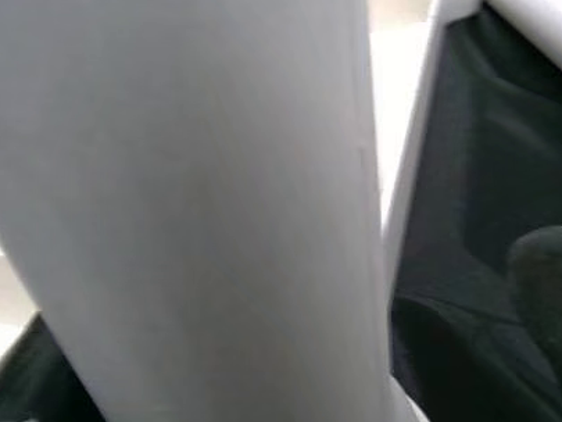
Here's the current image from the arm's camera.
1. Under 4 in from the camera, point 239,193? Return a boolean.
True
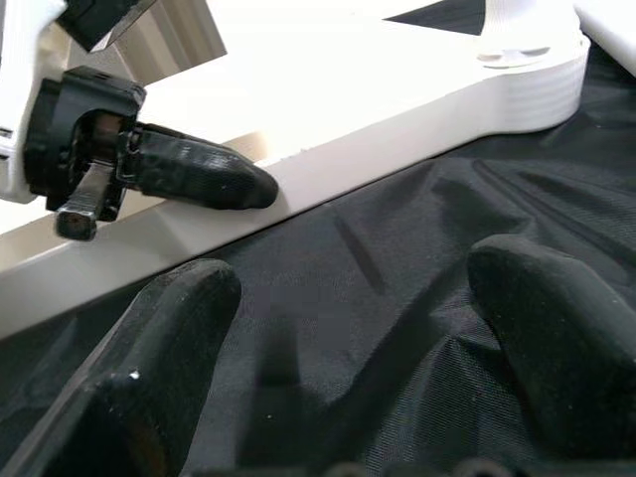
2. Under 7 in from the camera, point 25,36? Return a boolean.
True
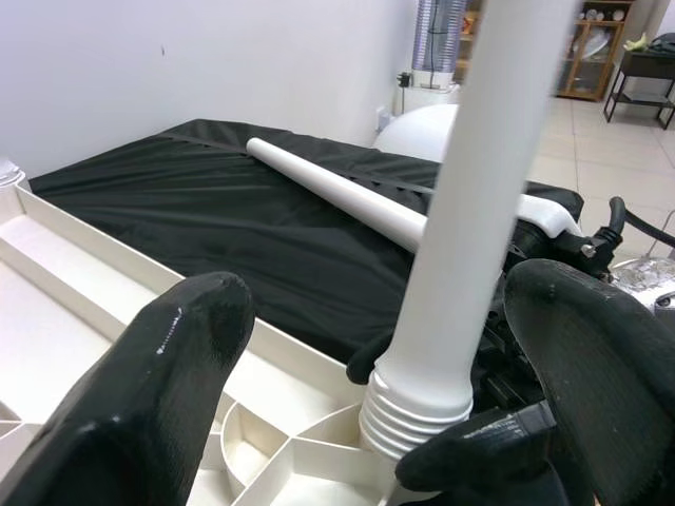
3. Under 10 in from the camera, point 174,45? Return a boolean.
False
